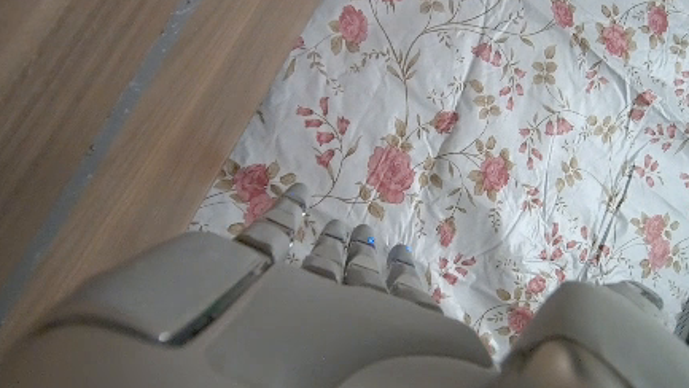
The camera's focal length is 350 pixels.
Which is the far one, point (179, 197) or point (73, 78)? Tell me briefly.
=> point (179, 197)
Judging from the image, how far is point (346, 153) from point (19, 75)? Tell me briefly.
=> Close to 15.3 in.
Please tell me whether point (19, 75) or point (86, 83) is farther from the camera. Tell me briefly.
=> Farther: point (86, 83)
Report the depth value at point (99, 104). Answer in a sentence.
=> I'd estimate 9.3 in.
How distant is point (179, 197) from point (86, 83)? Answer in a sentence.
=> It's about 8.6 in.
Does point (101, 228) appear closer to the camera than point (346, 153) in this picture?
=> yep
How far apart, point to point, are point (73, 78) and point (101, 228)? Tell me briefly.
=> Around 5.3 in.
